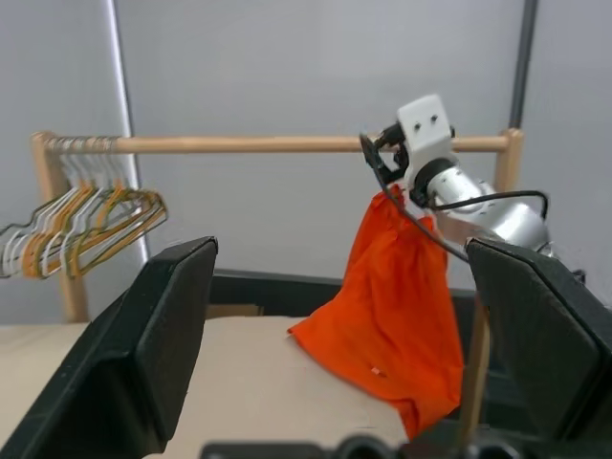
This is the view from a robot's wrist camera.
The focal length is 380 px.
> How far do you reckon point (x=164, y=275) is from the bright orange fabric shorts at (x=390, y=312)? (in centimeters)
About 54.4 cm, straight-line.
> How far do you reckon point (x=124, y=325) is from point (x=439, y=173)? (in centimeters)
About 39.4 cm, straight-line.
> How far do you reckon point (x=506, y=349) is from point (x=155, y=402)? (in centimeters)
About 7.6 cm, straight-line.
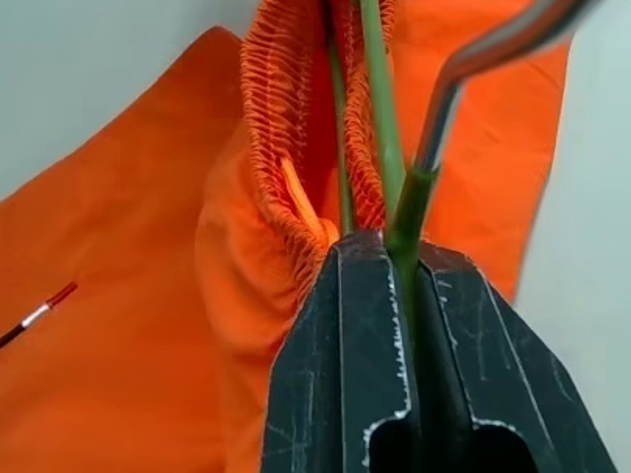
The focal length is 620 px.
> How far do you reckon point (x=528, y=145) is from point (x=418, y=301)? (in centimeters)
About 20.3 cm, straight-line.
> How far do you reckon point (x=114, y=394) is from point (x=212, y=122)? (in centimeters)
About 11.8 cm, straight-line.
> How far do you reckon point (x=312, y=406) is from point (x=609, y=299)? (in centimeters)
About 20.9 cm, straight-line.
